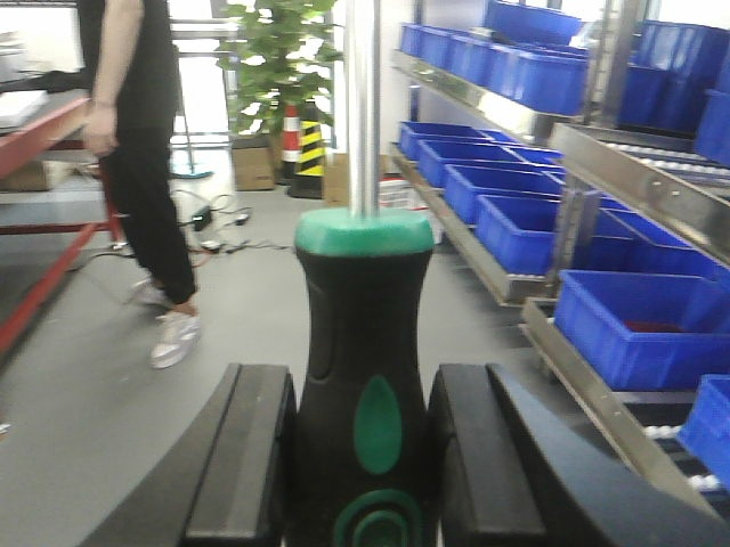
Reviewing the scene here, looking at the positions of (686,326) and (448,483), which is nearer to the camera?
(448,483)

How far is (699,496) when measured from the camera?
105.5 cm

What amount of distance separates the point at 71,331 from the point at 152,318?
29.1 cm

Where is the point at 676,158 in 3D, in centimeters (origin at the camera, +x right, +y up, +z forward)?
(78.5, 24.5, 143.3)

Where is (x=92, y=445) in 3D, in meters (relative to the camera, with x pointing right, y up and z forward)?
(-0.781, -0.545, 1.638)

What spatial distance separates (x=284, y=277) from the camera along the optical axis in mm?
2578

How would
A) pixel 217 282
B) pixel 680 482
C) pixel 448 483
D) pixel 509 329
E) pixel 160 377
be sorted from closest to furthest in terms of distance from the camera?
1. pixel 448 483
2. pixel 680 482
3. pixel 160 377
4. pixel 509 329
5. pixel 217 282

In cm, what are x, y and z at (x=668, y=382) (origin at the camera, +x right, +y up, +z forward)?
(72.1, -30.0, 135.0)

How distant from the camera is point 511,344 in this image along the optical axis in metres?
2.121

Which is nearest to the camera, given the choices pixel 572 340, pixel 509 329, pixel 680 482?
pixel 680 482

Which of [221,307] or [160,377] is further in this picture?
[221,307]

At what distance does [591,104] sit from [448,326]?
1.033 m

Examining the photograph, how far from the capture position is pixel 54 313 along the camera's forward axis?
229.1 centimetres

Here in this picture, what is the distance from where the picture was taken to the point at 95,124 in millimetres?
1531

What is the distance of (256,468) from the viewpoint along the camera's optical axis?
82 mm

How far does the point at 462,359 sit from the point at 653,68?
43.48 inches

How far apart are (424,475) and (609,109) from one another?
1.577 m

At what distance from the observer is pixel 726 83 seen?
141.4cm

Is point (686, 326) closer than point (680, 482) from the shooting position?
No

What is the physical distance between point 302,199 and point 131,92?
1.895m

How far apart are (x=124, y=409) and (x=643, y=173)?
1587 millimetres

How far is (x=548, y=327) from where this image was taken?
1576 mm

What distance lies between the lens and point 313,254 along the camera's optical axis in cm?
10.4
